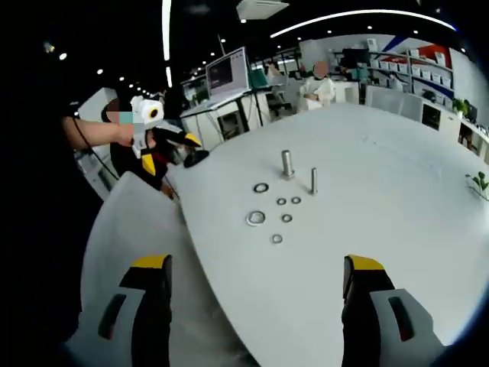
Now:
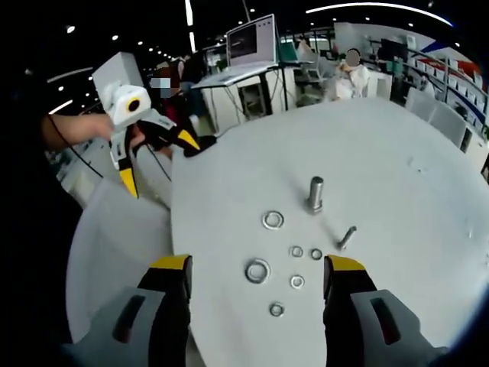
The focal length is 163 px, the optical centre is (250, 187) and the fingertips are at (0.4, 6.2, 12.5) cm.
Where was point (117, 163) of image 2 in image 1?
[139, 151]
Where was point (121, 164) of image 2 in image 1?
[142, 152]
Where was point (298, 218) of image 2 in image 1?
[279, 183]
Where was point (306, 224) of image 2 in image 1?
[285, 185]
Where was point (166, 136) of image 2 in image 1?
[176, 138]
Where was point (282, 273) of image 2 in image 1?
[274, 215]
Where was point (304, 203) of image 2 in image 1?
[281, 174]
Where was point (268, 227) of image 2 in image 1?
[257, 193]
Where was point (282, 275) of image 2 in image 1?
[274, 217]
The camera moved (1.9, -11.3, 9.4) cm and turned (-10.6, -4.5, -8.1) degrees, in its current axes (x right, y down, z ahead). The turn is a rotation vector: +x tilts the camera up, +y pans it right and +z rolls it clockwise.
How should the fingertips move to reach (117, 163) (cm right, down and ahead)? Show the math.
Same point in image 1: (139, 151)
Lens distortion: too large to triangulate
Estimated depth ≈ 18.9 cm
Right of the camera ≈ -20.7 cm
Down from the camera ≈ -3.7 cm
From the fingertips = (right, down, depth) - fingertips = (-20.7, -3.7, 18.9) - (0.4, 6.2, 12.5) = (-21.1, -9.9, 6.4) cm
If I closed now, would that point be between the fingertips? no
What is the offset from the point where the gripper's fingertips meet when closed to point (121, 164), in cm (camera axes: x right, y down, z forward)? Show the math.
Same point in image 1: (142, 152)
Lens distortion: too large to triangulate
Estimated depth ≈ 19.2 cm
Right of the camera ≈ -20.0 cm
Down from the camera ≈ -3.5 cm
From the fingertips = (right, down, depth) - fingertips = (-20.0, -3.5, 19.2) - (0.4, 6.2, 12.5) = (-20.4, -9.7, 6.7) cm
If I closed now, would that point be between the fingertips? no
